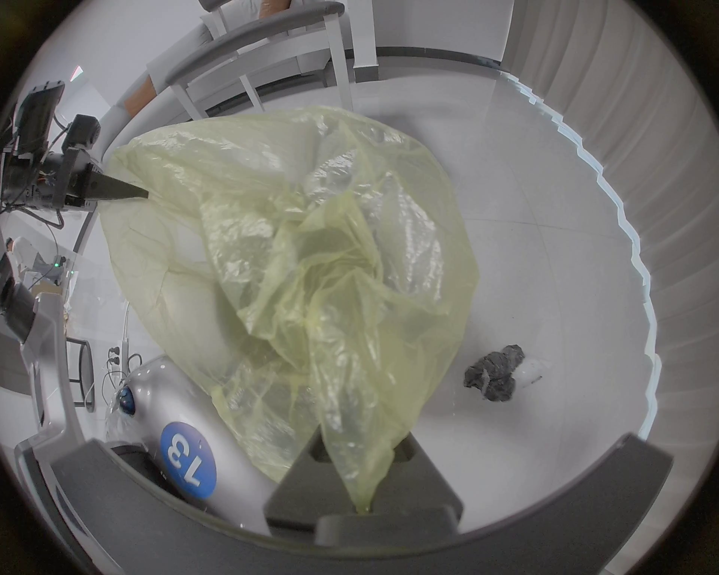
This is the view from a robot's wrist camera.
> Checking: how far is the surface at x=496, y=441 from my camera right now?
About 29.8 centimetres
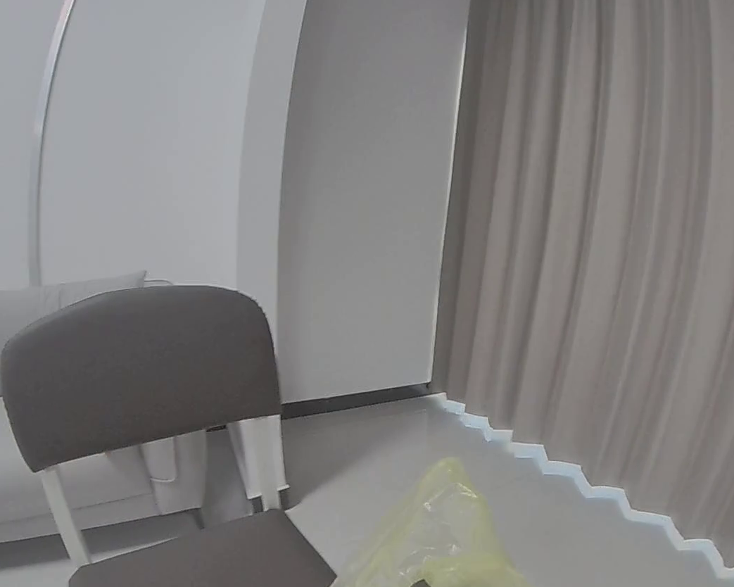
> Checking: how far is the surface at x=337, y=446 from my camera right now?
About 161.5 centimetres
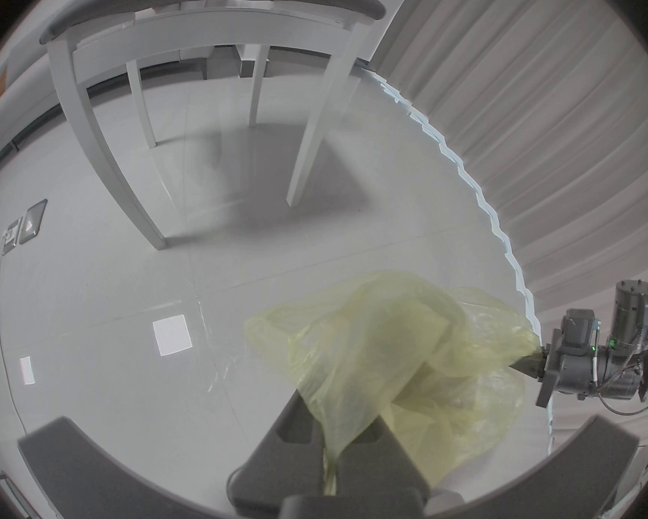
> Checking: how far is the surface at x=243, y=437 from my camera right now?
About 26.6 centimetres
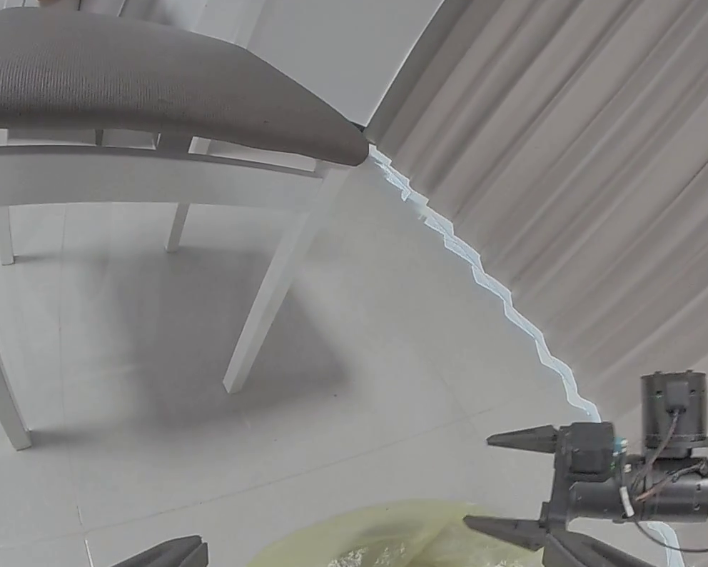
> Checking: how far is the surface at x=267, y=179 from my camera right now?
About 34.4 centimetres
